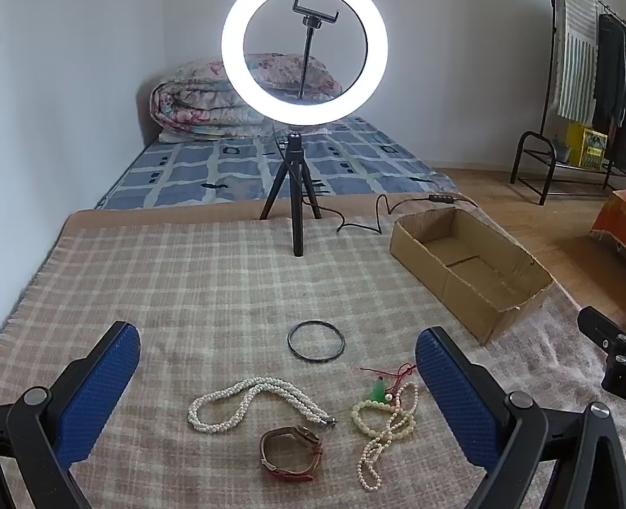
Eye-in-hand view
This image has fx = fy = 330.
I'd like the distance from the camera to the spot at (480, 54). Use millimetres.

About 1614 mm from the camera.

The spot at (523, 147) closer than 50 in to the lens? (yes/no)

no

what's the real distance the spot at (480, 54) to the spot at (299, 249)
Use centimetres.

193.2 cm or so.

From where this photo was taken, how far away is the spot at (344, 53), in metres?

Close to 1.535 m.

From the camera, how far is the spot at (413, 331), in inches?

Looks like 16.9 in.

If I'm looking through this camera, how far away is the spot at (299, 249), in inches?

It's 22.5 in away.

